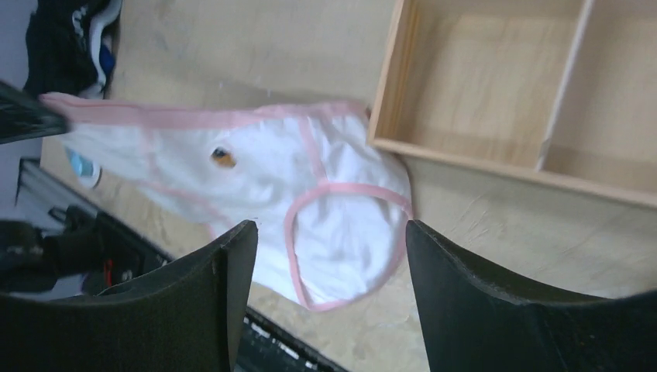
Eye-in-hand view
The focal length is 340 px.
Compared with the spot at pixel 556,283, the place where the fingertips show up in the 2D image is higher.
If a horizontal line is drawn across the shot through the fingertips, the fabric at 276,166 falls above it.
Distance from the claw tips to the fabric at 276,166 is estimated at 15 centimeters.
